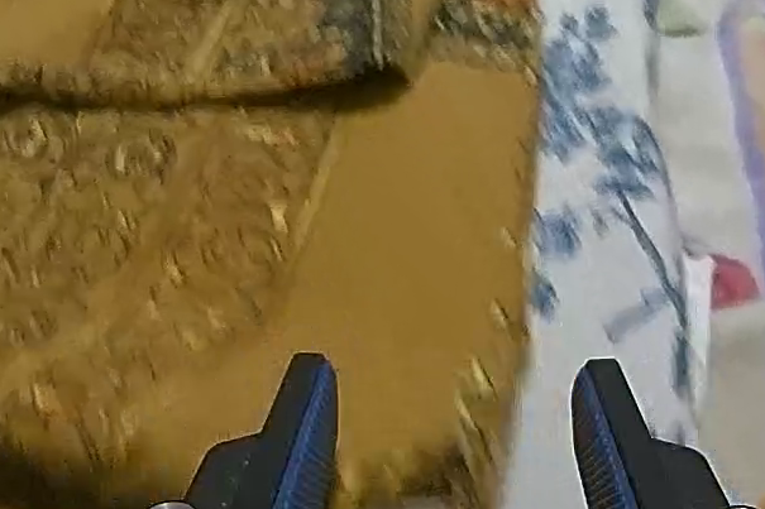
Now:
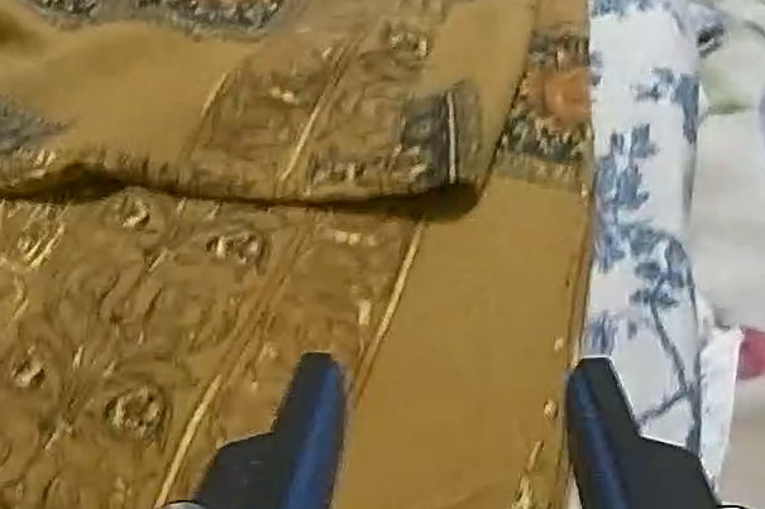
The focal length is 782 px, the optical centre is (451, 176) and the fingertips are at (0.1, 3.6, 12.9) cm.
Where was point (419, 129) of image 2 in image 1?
[340, 11]
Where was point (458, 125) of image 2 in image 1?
[384, 6]
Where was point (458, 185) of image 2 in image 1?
[385, 70]
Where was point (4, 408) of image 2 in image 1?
out of view
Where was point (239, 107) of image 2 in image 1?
[142, 5]
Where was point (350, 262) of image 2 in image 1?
[265, 161]
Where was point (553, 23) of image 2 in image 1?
out of view
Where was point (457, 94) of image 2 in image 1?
out of view
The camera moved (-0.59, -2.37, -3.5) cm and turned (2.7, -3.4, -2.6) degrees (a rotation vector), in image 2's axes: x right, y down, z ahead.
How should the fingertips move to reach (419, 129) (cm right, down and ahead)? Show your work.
In image 1: (340, 11)
Lens distortion: small
With the camera's turn undone = (340, 11) rotated by (-2.7, 3.4, 2.6) degrees = (394, 46)
Disparity in y = 46 - 129 = -83 px
Pixels from centre = 46 - 176 = -130 px
Depth = (focal length * move down - pixels from centre * move ahead) / disparity = (782 * (-2.37) - (-130) * (-3.5)) / (-83) = (-1853.34 - 455) / (-83) = -2308.34 / (-83) = 27.8 cm
Right of the camera = (x - centre x) * depth / focal length = (419 - 451) * 27.8 / 782 = -1.1 cm
Down from the camera = (y - centre y) * depth / focal length = (129 - 176) * 27.8 / 782 = -1.7 cm
From the fingertips = (right, down, depth) - fingertips = (-1.1, -1.7, 27.8) - (0.1, 3.6, 12.9) = (-1.2, -5.3, 14.9) cm
Between the fingers? no
